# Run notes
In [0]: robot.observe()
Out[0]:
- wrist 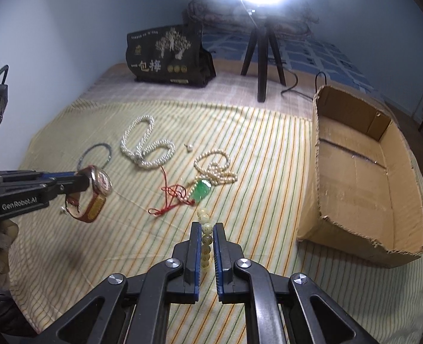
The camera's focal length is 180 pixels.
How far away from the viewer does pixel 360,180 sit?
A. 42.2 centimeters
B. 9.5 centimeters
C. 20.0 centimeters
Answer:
C
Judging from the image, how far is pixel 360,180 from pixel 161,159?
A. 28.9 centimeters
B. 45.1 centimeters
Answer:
A
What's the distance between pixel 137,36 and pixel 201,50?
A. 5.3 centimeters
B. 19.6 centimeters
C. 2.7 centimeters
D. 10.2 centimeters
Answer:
B
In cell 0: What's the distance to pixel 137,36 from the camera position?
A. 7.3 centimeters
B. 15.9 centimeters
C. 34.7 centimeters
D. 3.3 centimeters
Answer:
C
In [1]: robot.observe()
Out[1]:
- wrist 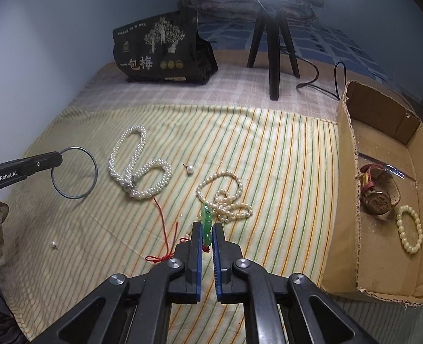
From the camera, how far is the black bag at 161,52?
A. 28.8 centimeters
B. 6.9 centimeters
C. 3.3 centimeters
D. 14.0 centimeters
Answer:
A
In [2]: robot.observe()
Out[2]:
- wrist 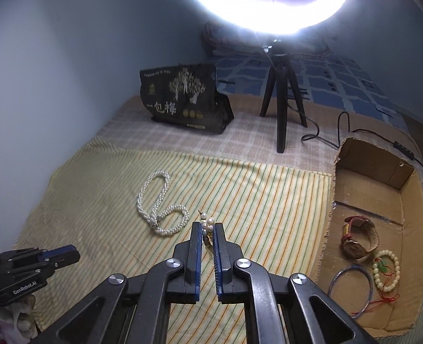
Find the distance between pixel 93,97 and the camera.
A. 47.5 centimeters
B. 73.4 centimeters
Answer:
A
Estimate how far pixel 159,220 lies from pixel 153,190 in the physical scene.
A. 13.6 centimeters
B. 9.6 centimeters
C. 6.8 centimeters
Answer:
C
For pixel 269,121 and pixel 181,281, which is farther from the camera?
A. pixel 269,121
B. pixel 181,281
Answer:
A
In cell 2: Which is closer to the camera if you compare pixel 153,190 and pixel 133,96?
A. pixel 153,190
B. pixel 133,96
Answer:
A
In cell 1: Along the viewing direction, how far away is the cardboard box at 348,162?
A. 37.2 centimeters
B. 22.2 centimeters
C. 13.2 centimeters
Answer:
C
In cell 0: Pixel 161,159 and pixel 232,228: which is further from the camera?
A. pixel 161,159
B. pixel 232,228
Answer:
A
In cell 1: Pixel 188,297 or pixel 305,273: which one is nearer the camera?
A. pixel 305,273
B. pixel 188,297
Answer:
B
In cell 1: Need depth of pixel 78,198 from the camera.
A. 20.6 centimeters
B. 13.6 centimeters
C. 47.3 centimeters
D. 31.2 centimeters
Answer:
A
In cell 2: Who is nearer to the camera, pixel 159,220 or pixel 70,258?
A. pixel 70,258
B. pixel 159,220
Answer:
A
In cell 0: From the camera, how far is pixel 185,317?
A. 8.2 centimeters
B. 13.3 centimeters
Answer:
B
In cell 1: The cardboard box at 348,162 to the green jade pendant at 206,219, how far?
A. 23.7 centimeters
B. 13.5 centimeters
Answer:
B
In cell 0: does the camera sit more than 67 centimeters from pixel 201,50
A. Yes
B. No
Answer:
B
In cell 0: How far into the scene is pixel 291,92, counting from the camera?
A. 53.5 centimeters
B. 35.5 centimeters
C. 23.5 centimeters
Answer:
B
